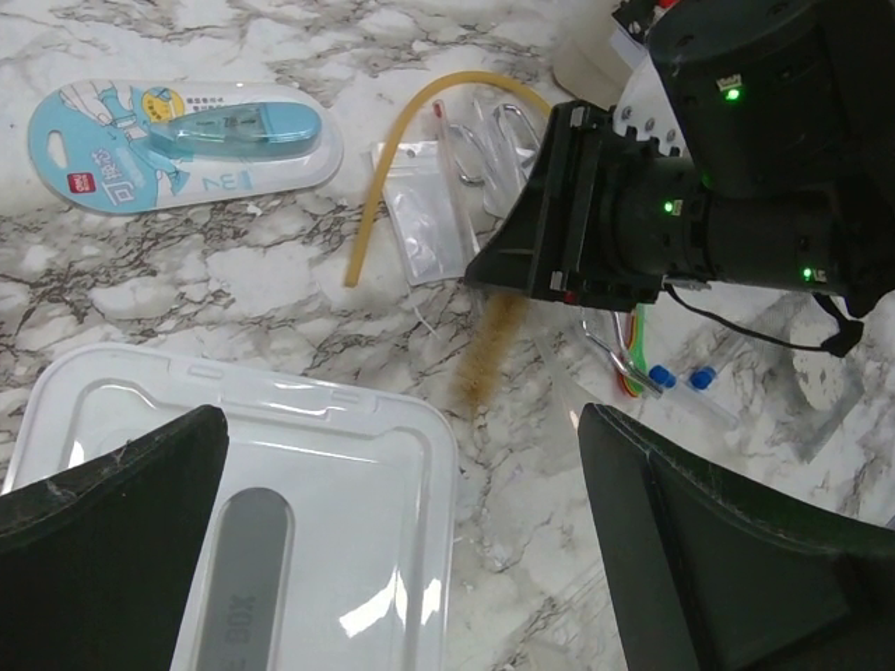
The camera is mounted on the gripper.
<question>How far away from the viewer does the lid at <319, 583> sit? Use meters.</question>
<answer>approx. 0.297 m</answer>
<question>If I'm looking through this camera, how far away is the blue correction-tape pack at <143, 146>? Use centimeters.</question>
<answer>approx. 33.2 cm</answer>
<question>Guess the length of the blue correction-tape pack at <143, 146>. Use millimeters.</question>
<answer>approx. 169 mm</answer>
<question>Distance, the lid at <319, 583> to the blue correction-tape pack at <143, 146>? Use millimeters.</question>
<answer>approx. 252 mm</answer>
